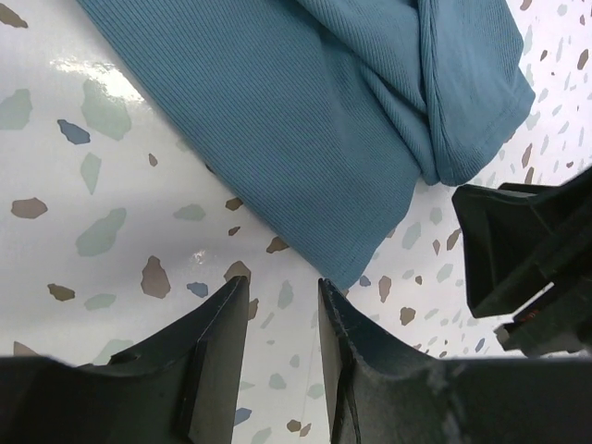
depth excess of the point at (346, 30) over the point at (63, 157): 2.2 centimetres
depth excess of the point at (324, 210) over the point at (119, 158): 5.1 centimetres
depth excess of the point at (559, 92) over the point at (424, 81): 10.7 centimetres
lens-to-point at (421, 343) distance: 29.3 centimetres
